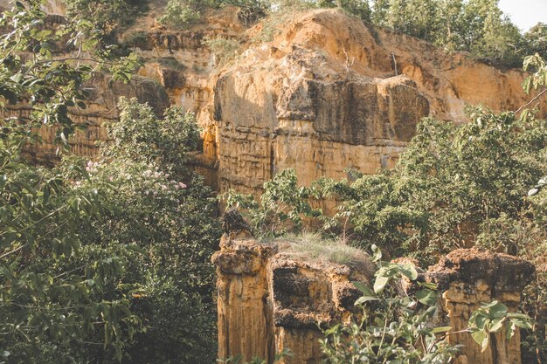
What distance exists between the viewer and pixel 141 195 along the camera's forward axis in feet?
45.9

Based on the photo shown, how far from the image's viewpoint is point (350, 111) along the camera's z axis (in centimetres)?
1973

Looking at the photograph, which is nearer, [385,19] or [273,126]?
[273,126]

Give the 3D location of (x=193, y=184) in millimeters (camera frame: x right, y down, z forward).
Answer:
(-2170, 71, 17844)

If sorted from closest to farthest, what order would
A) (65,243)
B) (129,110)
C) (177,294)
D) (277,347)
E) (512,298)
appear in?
(65,243) → (277,347) → (512,298) → (177,294) → (129,110)

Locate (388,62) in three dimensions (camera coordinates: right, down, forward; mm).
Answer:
(4241, -4419, 24266)

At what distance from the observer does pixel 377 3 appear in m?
28.2

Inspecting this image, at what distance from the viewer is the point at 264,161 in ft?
64.3

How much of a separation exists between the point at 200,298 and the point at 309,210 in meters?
2.92

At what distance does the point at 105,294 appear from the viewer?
10500 mm

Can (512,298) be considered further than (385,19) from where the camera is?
No

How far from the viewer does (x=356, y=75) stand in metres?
20.9

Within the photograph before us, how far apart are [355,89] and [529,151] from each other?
19.3ft

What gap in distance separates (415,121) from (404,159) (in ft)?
13.2

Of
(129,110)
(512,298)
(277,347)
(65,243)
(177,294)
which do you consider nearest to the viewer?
(65,243)

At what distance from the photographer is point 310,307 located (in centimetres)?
806

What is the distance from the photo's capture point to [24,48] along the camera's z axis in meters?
5.93

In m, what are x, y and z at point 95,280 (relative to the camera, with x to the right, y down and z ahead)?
(-1.35, 0.75, 4.98)

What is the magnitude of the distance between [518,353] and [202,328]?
521 centimetres

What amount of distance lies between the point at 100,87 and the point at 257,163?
5.90 m

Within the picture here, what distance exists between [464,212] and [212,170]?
8.76m

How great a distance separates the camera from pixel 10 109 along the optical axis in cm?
2064
